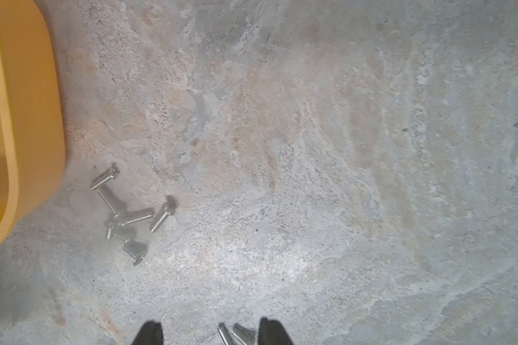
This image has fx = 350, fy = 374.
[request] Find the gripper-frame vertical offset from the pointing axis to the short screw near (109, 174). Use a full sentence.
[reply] The up/down offset of the short screw near (109, 174) from the tool axis, in the tool frame, is 4.1 cm down.
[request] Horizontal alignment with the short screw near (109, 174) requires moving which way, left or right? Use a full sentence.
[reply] To grasp the short screw near (109, 174), the jaws have to slide left.
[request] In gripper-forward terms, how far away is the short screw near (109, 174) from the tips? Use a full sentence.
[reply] Measured along the approach axis, the fingertips are short of the short screw near (109, 174) by 14.2 cm.
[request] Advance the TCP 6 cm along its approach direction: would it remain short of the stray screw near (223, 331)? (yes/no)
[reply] Yes
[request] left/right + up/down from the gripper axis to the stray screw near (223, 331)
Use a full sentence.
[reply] Aligning the claw with the stray screw near (223, 331) in the gripper's own frame takes 0.8 cm right and 13.7 cm down.
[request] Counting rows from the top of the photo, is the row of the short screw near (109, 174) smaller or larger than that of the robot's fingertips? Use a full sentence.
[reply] The row number is smaller for the short screw near (109, 174).
